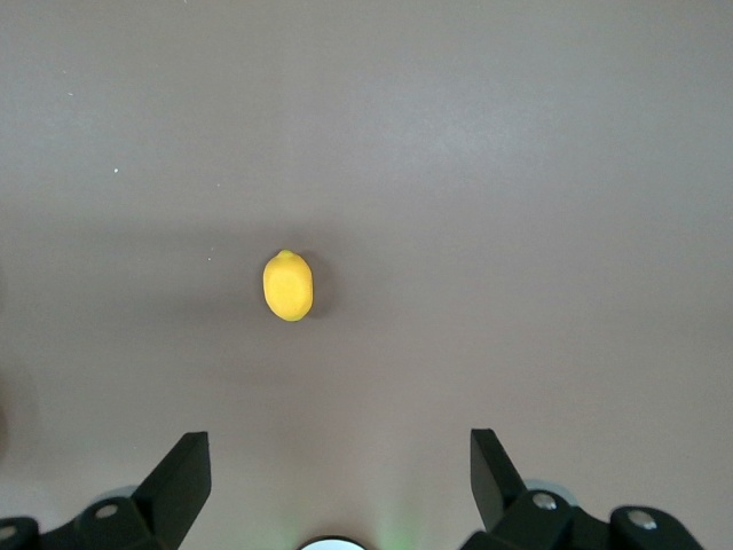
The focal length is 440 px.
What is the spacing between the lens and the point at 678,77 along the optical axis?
531 mm

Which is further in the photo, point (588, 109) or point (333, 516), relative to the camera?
point (333, 516)

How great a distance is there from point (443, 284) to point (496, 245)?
8.6cm

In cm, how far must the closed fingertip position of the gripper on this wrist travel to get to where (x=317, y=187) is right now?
44.3

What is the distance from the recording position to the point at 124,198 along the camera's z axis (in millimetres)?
573

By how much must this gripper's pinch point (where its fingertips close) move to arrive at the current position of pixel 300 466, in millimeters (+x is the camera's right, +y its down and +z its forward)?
(-92, 225, 496)

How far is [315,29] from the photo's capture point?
1.719 feet

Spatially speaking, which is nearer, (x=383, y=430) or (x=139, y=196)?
(x=139, y=196)

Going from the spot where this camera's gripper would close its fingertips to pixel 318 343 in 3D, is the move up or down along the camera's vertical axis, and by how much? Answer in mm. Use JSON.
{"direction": "down", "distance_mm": 32}

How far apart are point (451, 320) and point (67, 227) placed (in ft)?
1.735

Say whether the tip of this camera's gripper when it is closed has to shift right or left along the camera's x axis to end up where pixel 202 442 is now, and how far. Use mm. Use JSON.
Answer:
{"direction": "left", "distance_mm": 46}

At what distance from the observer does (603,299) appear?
0.597 meters

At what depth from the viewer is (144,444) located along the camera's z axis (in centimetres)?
65.4

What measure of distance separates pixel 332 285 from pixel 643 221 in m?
0.415

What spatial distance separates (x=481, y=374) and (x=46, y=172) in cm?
63.8

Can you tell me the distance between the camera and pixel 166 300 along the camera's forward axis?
60.5 cm

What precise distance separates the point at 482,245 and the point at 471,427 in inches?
10.53

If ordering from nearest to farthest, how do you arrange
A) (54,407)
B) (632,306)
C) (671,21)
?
1. (671,21)
2. (632,306)
3. (54,407)

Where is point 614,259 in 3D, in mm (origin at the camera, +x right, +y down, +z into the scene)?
(325, -23, 584)

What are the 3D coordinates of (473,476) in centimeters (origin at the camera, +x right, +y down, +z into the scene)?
(3.5, 6.7, 14.9)

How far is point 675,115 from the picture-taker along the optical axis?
54.1cm

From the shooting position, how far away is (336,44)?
0.528m

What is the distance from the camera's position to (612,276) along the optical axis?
0.589m

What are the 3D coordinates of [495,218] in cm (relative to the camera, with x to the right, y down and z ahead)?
(16.3, -7.6, 57.3)

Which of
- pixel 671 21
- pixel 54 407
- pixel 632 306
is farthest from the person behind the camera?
pixel 54 407

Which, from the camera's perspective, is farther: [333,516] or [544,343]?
[333,516]

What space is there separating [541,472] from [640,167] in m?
0.451
